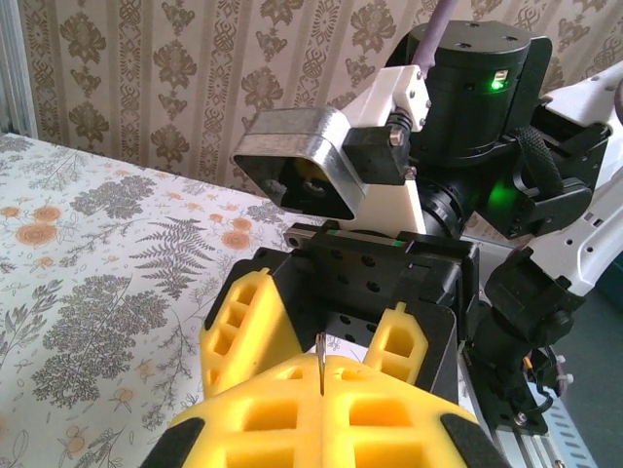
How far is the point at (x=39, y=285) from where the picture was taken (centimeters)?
~39.3 cm.
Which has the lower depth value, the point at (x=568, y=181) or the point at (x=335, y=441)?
The point at (x=335, y=441).
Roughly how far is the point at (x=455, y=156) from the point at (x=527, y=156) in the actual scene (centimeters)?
~5.1 cm.
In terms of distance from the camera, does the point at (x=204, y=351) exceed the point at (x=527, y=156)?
No.
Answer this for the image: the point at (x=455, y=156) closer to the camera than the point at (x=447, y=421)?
No.
